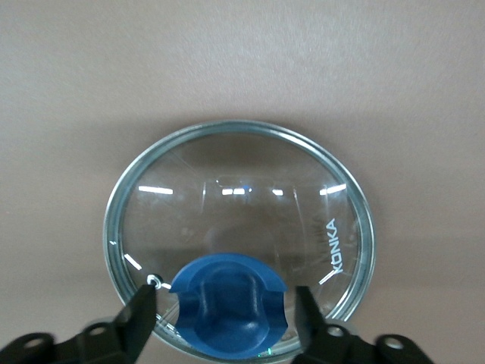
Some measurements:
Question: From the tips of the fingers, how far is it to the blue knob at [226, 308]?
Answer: 1.6 centimetres from the fingertips.

